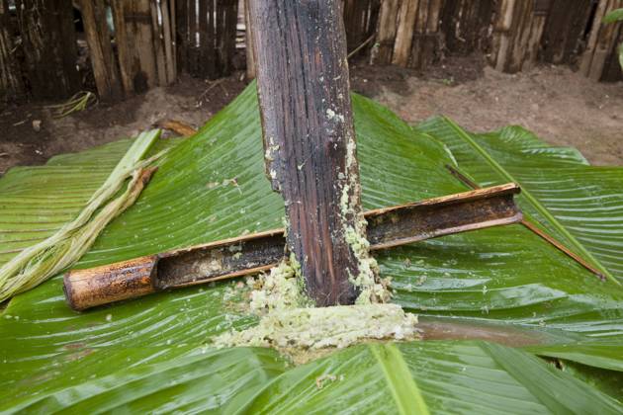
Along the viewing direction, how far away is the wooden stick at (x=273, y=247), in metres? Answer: 1.062 m.
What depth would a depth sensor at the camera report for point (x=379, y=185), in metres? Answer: 1.270 m.
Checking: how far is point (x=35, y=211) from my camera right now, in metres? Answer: 1.382 m.
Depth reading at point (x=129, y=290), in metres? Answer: 1.045 m.
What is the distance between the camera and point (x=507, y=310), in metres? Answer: 1.085 m.
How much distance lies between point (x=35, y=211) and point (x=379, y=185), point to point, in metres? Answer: 0.537 m.
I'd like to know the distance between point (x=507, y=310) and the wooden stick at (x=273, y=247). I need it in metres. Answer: 0.295 m.
